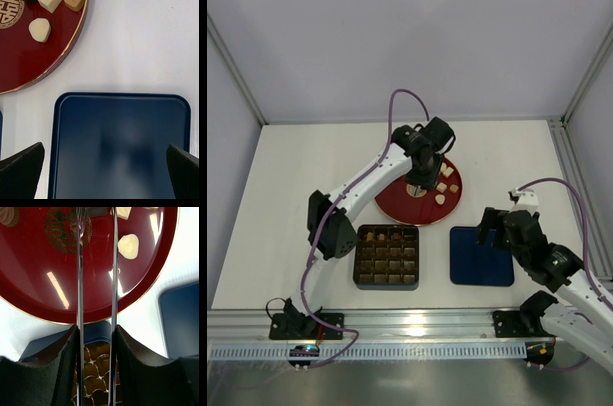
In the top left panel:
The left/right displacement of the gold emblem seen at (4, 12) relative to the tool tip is 167 millimeters to the left.
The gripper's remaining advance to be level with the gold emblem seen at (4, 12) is 267 millimeters.
